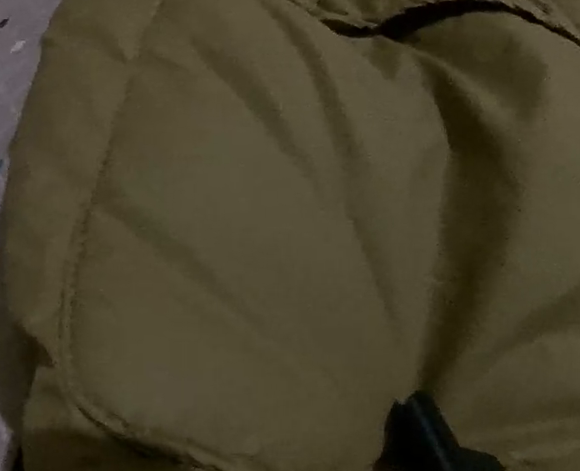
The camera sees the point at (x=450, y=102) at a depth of 16 cm.
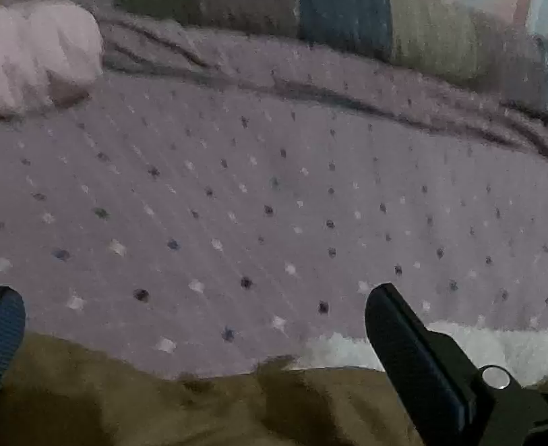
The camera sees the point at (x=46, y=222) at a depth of 26 cm.
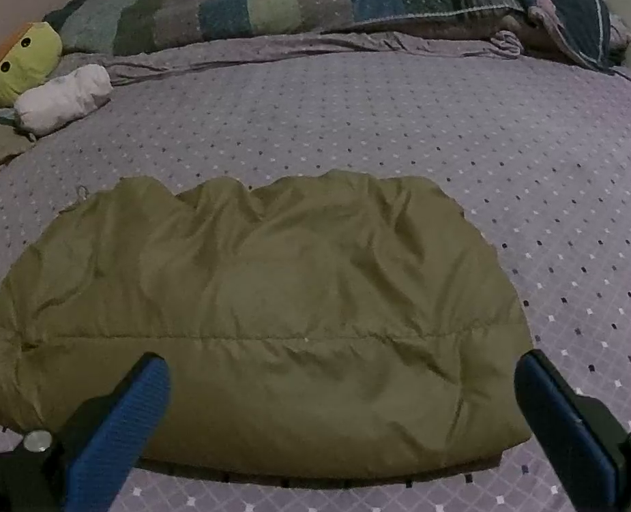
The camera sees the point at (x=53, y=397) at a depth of 26 cm.
